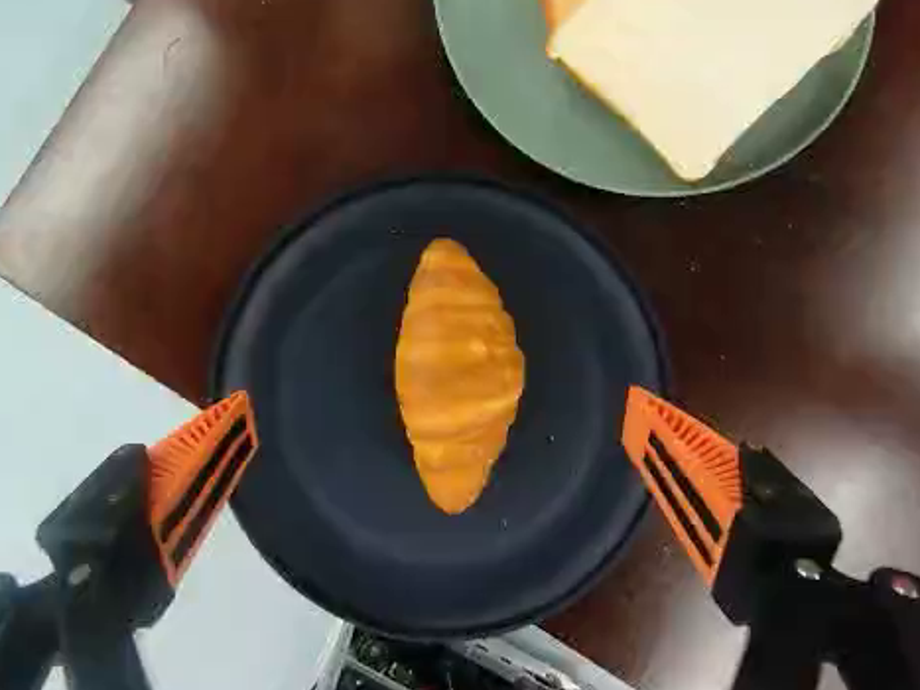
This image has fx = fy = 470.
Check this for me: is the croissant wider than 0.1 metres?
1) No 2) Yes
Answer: 1)
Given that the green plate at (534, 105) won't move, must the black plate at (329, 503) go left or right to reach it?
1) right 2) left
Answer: 1)
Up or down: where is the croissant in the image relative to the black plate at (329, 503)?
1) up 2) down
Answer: 1)
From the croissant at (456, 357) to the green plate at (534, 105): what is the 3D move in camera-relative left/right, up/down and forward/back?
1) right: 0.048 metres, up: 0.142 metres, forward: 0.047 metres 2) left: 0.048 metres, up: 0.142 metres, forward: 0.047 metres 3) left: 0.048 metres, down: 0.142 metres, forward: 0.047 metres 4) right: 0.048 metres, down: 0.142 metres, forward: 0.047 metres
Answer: 1)
